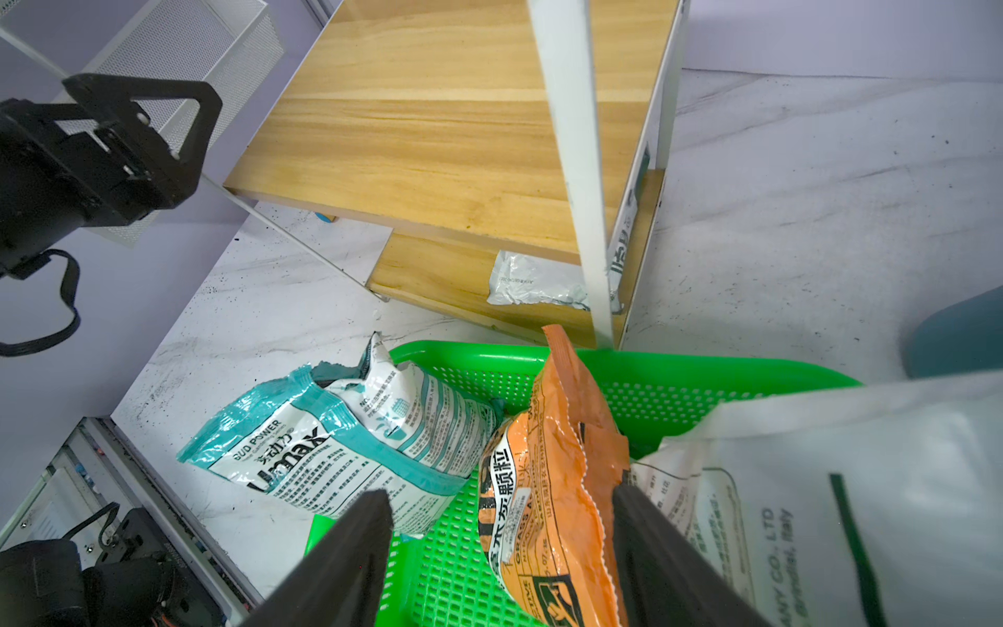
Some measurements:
need width of the crinkly teal-and-white plastic fertilizer bag at (329, 434)
Options: 16.0 centimetres | 27.8 centimetres | 9.2 centimetres
16.0 centimetres
Roughly how far is the orange bag at (555, 462) from the crinkly teal-and-white plastic fertilizer bag at (329, 434) in the actual scene?
Options: 7.1 centimetres | 22.9 centimetres | 12.7 centimetres
12.7 centimetres
